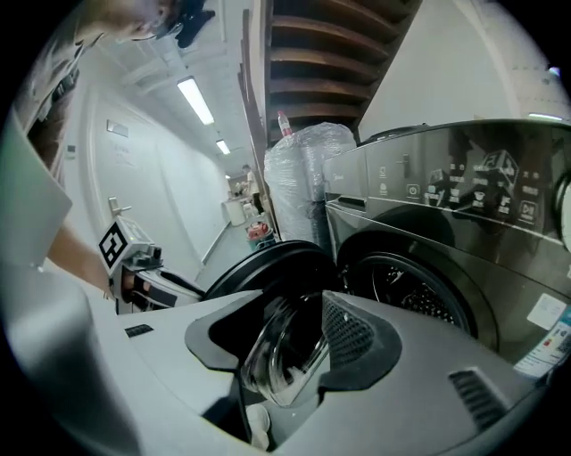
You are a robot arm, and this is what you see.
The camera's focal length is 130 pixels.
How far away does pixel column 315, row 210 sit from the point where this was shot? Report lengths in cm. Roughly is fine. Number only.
71
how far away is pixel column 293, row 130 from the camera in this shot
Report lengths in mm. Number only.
1342
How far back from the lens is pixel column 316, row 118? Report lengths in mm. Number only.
1235
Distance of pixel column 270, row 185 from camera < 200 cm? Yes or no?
Yes
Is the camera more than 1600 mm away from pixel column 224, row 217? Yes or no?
Yes
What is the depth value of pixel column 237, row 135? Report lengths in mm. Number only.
3239
